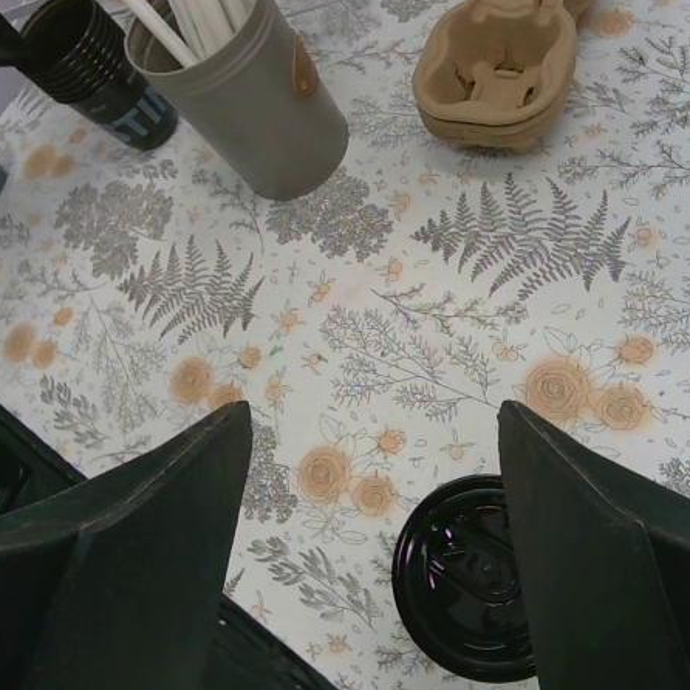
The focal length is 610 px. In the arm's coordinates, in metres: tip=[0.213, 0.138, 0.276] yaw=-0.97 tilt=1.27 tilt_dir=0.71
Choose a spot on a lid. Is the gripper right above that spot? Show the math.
Lid: pixel (455, 576)
Spot straight below the gripper: (490, 496)
Offset right in the image ≈ -0.019 m
Offset up in the image ≈ -0.035 m
Image right, in the arm's axes = (cos(yaw), sin(yaw)) = (cos(-0.97), sin(-0.97)) = (0.565, -0.825)
Image up, in the arm's axes = (-sin(yaw), cos(yaw)) = (0.825, 0.565)
Move = offset right × image right + offset up × image up = -0.019 × (0.565, -0.825) + (-0.035) × (0.825, 0.565) = (-0.040, -0.004) m
Goal = tip + move = (0.213, 0.138) + (-0.040, -0.004) = (0.173, 0.134) m
Distance to move = √((-0.040)² + (-0.004)²) = 0.040 m
Lined up (within 0.02 m)? 0.040 ≥ 0.02, so no
